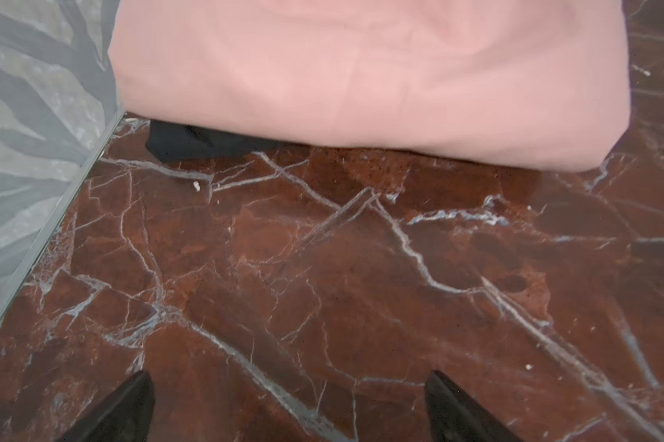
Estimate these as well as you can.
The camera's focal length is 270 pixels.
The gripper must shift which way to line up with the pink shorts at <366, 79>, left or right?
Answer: right
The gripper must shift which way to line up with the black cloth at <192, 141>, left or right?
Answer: left
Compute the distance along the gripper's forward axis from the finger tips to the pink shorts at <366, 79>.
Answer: 10.5 centimetres
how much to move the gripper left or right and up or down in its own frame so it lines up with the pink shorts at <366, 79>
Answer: right: 4.3 centimetres; up: 9.3 centimetres
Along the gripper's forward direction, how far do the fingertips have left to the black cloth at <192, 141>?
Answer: 13.1 centimetres
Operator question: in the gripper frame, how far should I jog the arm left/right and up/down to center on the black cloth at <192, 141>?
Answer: left: 6.6 centimetres; up: 5.9 centimetres
